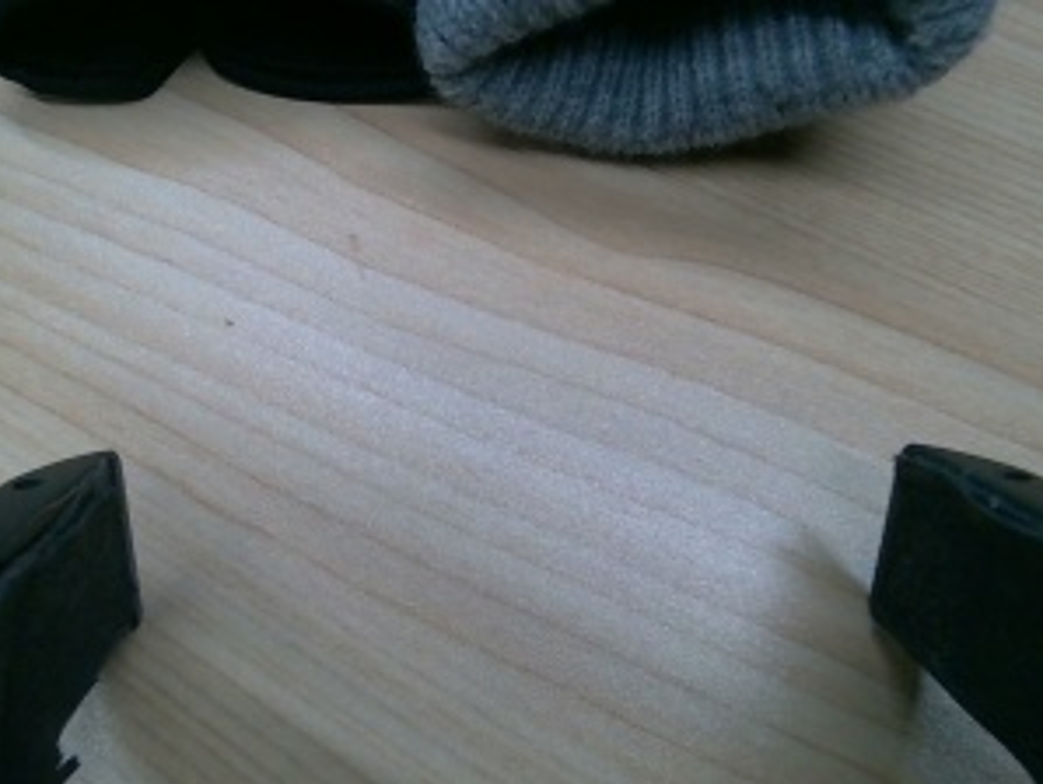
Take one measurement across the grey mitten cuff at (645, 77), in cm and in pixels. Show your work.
Physical size ≈ 7.2 cm
Opposite edges: (432, 77), (936, 77)
Size in pixels = 936 - 432 = 504 px
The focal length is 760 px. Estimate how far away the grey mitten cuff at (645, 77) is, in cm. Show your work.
Distance from the camera = focal length × physical size / size in pixels = 760 × 7.2 / 504 = 10.9 cm
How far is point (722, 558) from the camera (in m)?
0.10
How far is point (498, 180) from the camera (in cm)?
13.0
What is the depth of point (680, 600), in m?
0.10
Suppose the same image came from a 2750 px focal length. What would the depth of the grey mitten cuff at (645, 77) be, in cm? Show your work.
Distance from the camera = focal length × physical size / size in pixels = 2750 × 7.2 / 504 = 39.3 cm
